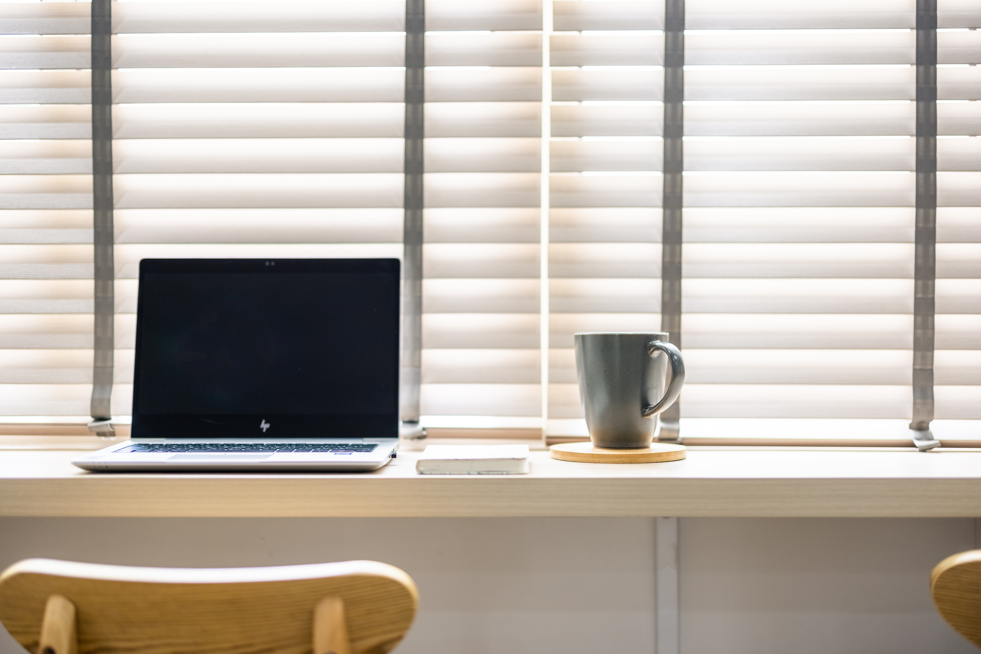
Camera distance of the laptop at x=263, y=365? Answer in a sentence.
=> Measured from the camera, the laptop at x=263, y=365 is 996 mm away.
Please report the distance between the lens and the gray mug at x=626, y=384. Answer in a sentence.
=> Looking through the camera, the gray mug at x=626, y=384 is about 955 mm away.
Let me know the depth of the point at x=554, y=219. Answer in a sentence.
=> Seen from the camera, the point at x=554, y=219 lies at a depth of 1098 mm.
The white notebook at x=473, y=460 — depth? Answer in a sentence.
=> The range from the camera to the white notebook at x=473, y=460 is 867 mm.
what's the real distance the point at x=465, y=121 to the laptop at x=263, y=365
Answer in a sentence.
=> The distance from the point at x=465, y=121 to the laptop at x=263, y=365 is 405 mm.
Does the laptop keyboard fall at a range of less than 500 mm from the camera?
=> No.
